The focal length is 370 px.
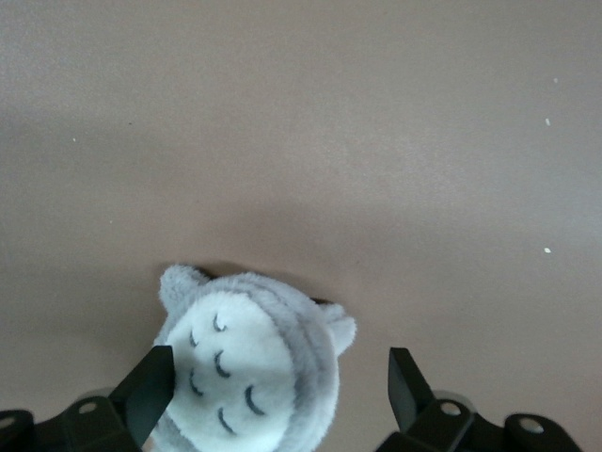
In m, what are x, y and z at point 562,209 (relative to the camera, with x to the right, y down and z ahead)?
(0.172, -0.014, 0.239)

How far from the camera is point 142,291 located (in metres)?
0.186

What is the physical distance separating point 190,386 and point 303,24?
0.173m

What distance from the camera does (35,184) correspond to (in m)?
0.165

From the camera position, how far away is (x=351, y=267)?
21.1 centimetres

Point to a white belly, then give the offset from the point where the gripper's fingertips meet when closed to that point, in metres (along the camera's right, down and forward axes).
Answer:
(246, 377), offset (-0.011, -0.006, -0.025)

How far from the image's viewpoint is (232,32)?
17.2cm

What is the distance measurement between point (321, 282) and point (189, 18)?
148 mm

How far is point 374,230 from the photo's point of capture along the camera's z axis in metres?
0.210

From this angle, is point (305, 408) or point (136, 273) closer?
point (305, 408)

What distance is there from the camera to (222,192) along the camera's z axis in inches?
7.30

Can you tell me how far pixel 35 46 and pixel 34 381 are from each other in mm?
159

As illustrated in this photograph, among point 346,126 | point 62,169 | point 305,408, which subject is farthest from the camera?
point 346,126

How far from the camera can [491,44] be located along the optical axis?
0.204 meters

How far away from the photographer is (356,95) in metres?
0.192

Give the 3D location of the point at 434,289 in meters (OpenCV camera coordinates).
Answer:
(0.081, 0.037, 0.227)

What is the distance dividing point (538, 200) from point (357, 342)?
0.484ft
